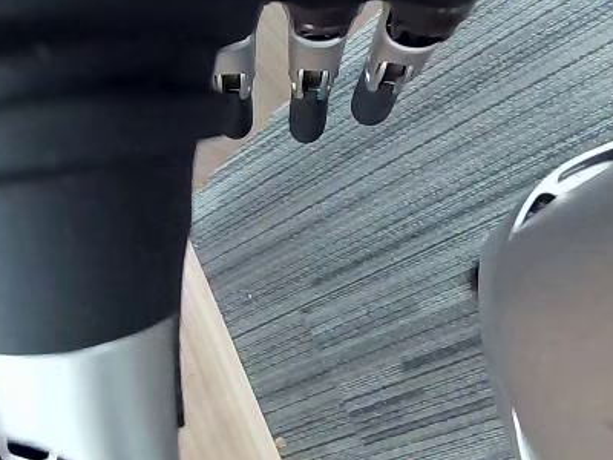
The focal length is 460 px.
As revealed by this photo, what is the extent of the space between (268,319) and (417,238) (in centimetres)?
22.3

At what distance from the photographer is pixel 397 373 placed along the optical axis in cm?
58.9

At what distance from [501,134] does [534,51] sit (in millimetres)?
93

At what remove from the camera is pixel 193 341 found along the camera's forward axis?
0.585 m

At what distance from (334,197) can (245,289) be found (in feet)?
0.584

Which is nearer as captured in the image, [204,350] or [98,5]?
[98,5]

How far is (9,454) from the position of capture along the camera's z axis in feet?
0.174

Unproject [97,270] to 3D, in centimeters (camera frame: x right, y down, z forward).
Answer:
(-2.4, 0.5, 5.0)

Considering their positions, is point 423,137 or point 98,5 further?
point 423,137

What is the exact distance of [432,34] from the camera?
0.124 m

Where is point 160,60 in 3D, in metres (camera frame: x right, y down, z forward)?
(-0.016, -0.018, 0.049)

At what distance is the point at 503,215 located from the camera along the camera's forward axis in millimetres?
562

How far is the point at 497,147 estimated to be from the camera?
0.564m

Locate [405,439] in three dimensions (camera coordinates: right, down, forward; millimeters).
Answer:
(120, 259, 586)

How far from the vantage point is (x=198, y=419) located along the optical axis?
0.577 m

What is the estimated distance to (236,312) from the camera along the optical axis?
650 mm

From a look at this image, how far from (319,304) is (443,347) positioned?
0.156m

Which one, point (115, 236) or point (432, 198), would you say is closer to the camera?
point (115, 236)

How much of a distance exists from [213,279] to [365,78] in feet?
1.741

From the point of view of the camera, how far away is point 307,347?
621mm

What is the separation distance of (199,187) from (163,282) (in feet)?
2.071
